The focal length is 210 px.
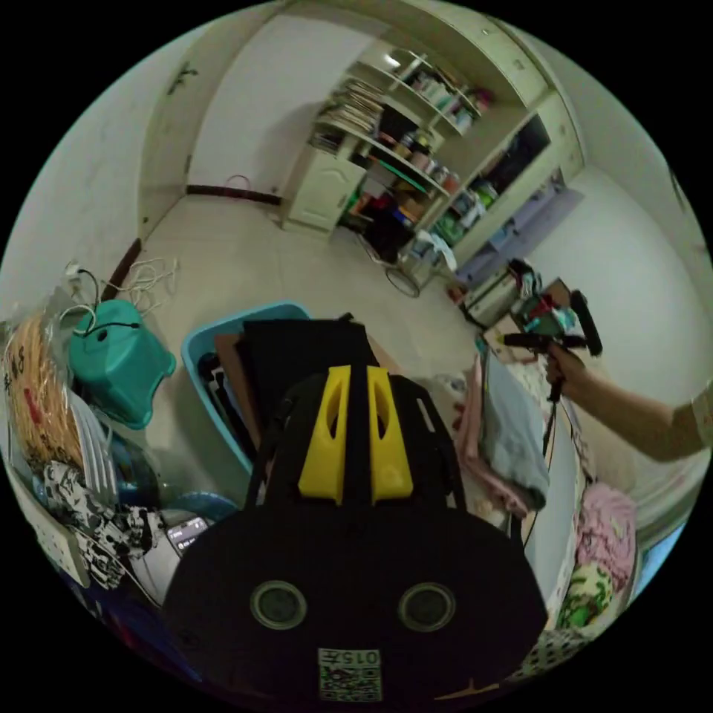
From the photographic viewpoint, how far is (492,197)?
196.9cm

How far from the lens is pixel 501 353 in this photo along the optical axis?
2.27 m

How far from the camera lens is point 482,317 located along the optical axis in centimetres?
277.4

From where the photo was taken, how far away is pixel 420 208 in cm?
206.3
